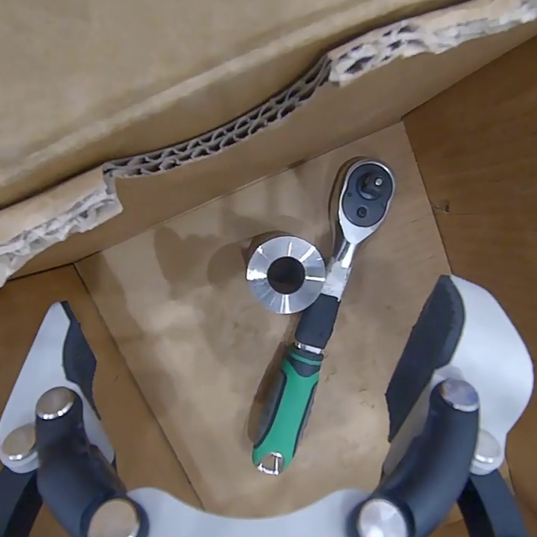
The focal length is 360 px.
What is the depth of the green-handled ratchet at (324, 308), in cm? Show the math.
Actual size ≈ 20.5 cm
Opposite edges: (270, 473), (374, 160)
Size in the image = sqrt((374 - 270)^2 + (473 - 160)^2) = 330 px
Distance = focal length * actual size / size in the image = 360 * 20.5 / 330 = 22.4 cm
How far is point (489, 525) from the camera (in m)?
0.075
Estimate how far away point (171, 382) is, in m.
0.243
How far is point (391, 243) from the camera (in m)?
0.239
